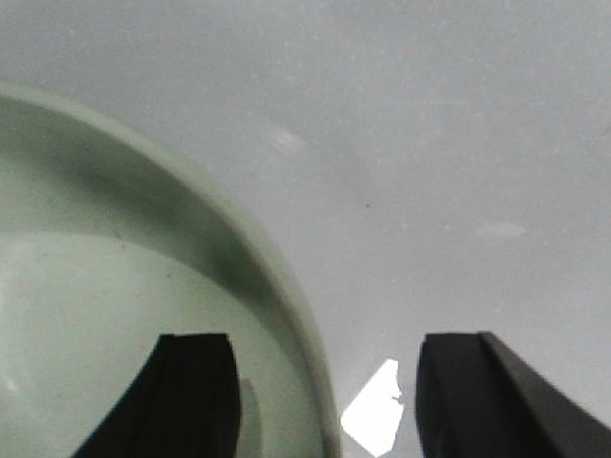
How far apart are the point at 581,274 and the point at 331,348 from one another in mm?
65

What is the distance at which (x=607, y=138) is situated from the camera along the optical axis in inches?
5.80

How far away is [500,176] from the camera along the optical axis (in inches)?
6.02

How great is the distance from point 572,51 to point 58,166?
0.124 m

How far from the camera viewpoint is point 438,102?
0.501 feet

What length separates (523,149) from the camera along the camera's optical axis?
151 mm

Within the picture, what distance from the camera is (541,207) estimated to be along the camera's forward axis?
0.501 ft

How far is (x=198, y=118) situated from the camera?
161 millimetres

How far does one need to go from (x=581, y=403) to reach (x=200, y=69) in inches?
5.01

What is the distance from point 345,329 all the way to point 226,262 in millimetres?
36

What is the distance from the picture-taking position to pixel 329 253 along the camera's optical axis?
0.163 metres

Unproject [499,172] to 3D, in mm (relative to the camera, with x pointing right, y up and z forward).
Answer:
(47, 14, 153)

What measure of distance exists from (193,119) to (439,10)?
0.218 feet

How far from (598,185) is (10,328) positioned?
14.9cm

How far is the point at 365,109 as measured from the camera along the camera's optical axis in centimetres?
15.5

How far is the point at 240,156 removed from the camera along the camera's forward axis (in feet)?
0.529

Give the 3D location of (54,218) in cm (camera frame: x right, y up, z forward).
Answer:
(-6.2, 0.3, 15.6)

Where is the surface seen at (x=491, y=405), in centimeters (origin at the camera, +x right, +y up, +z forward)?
(2.8, -2.6, 9.4)
